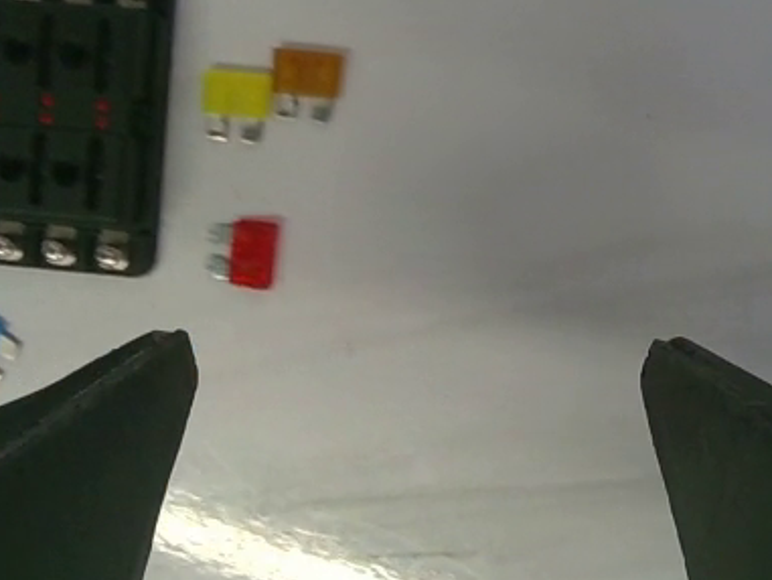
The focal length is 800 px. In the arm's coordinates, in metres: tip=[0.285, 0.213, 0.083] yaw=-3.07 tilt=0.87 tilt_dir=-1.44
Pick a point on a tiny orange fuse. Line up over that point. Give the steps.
Tiny orange fuse: pixel (309, 74)
Going straight down, the gripper lands at: (431, 320)
Offset right in the image ≈ -0.032 m
Offset up in the image ≈ 0.067 m
Image right, in the arm's axes = (cos(yaw), sin(yaw)) = (cos(-3.07), sin(-3.07)) = (-0.997, -0.072)
Image up, in the arm's axes = (-sin(yaw), cos(yaw)) = (0.072, -0.997)
Move = offset right × image right + offset up × image up = -0.032 × (-0.997, -0.072) + 0.067 × (0.072, -0.997) = (0.037, -0.064) m
Target = tip + move = (0.285, 0.213) + (0.037, -0.064) = (0.322, 0.149) m
Distance to move = √(0.037² + (-0.064)²) = 0.074 m
Lined up already (within 0.02 m)? 0.074 ≥ 0.02, so no
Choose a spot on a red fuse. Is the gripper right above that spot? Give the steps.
Red fuse: pixel (250, 240)
Going straight down, the gripper lands at: (431, 320)
Offset right in the image ≈ -0.050 m
Offset up in the image ≈ 0.023 m
Image right, in the arm's axes = (cos(yaw), sin(yaw)) = (cos(-3.07), sin(-3.07)) = (-0.997, -0.072)
Image up, in the arm's axes = (-sin(yaw), cos(yaw)) = (0.072, -0.997)
Move = offset right × image right + offset up × image up = -0.050 × (-0.997, -0.072) + 0.023 × (0.072, -0.997) = (0.052, -0.019) m
Target = tip + move = (0.285, 0.213) + (0.052, -0.019) = (0.337, 0.194) m
Distance to move = √(0.052² + (-0.019)²) = 0.055 m
Lined up (within 0.02 m)? 0.055 ≥ 0.02, so no
